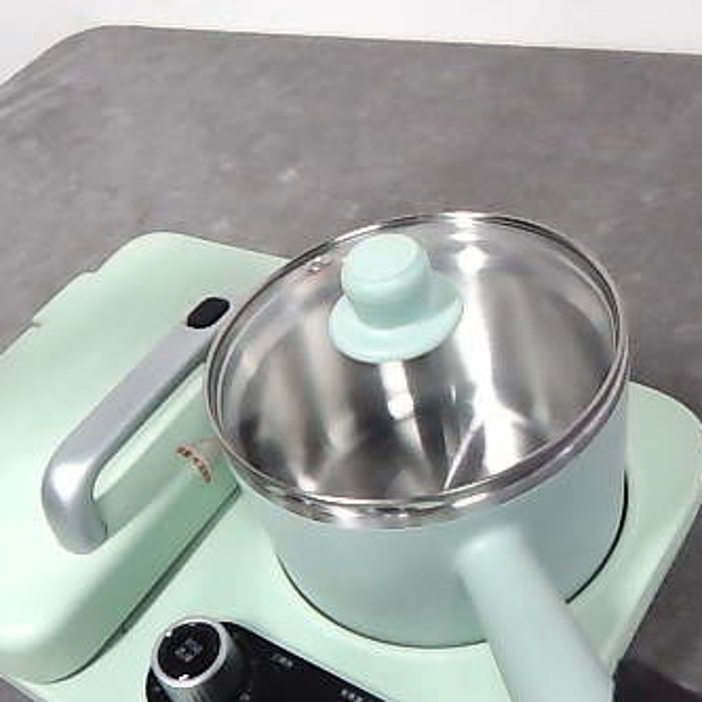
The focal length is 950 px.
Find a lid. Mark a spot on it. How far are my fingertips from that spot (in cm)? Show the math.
Where the fingertips would meet: at (294, 695), depth ≈ 12.3 cm
Lid: at (431, 359), depth ≈ 34.5 cm
Ahead = object depth - fingertip depth = 34.5 - 12.3 = 22.2 cm
Right of the fingertips ≈ 5.1 cm
Down from the fingertips ≈ -6.9 cm
Distance = sqrt(ahead^2 + right^2 + down^2) = sqrt(22.2^2 + 5.1^2 + (-6.9)^2) = 23.8 cm
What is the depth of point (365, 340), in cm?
33.4
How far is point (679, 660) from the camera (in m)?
0.402
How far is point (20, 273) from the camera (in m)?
0.745
